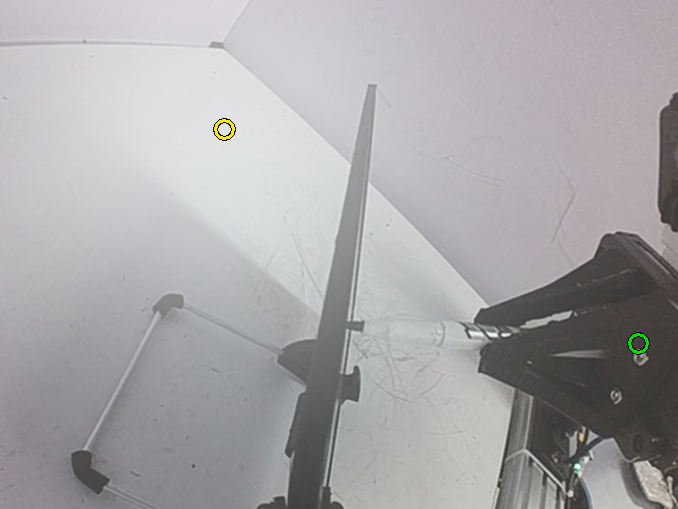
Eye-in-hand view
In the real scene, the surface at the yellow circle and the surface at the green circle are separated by 53.1 cm, point to point.
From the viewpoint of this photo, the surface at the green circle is 15.5 cm away.
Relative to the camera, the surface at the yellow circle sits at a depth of 57.8 cm.
